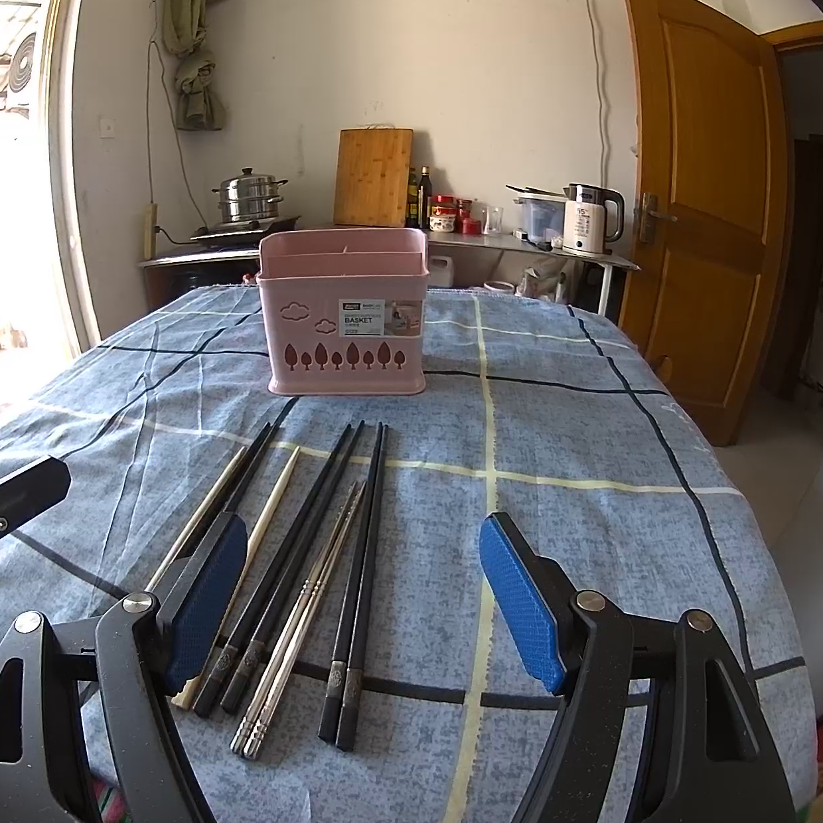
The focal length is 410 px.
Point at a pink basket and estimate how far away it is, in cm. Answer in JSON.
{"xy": [342, 295], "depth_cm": 32.3}
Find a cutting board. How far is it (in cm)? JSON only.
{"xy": [372, 157], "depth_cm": 140.8}
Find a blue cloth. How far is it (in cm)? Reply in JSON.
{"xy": [541, 411], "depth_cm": 32.9}
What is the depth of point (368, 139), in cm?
138.1
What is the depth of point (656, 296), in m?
1.139
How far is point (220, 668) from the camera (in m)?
0.150
